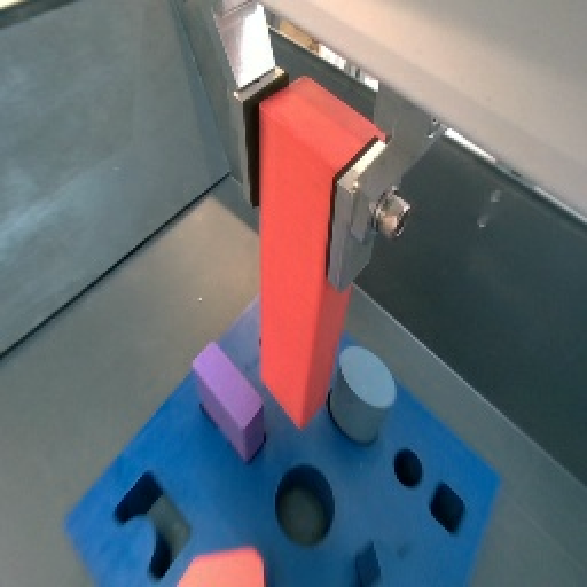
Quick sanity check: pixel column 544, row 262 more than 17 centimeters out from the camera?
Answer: Yes
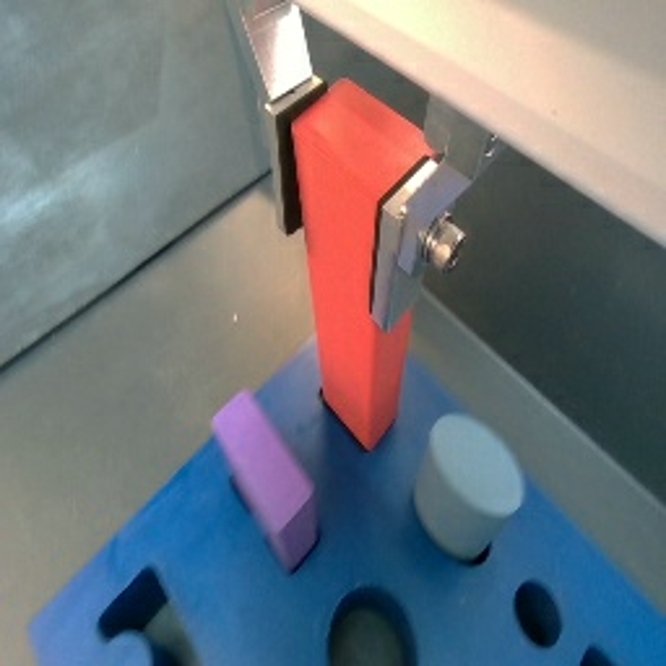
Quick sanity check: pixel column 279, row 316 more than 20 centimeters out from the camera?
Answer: Yes
